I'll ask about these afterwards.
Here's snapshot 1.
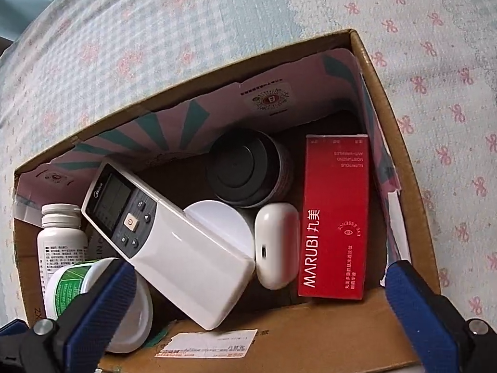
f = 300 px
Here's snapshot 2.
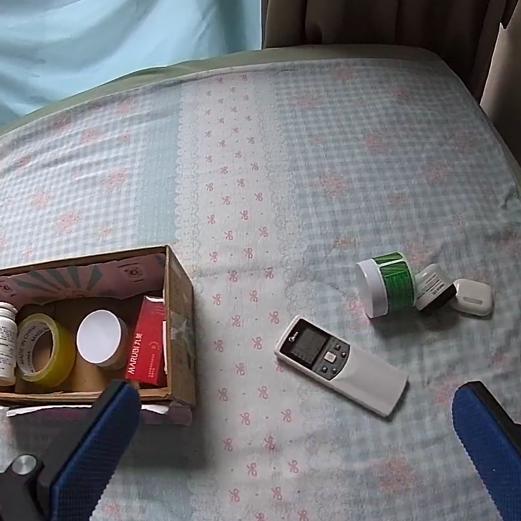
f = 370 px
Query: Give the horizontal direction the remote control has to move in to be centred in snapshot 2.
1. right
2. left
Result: 2. left
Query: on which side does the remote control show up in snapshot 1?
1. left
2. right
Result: 1. left
